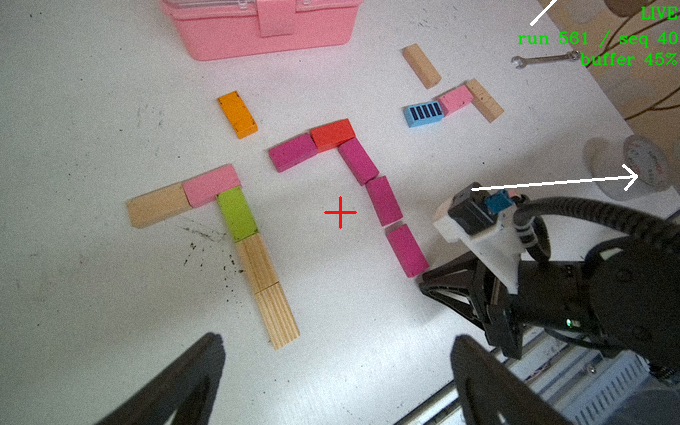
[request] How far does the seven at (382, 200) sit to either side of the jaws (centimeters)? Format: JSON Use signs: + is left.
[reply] {"left_cm": -5.8}
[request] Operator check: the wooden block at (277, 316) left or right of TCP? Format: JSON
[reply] {"answer": "left"}
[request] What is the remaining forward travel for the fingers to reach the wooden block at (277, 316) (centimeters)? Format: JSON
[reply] {"answer_cm": 11.9}
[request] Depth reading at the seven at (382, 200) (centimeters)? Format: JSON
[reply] {"answer_cm": 31.6}
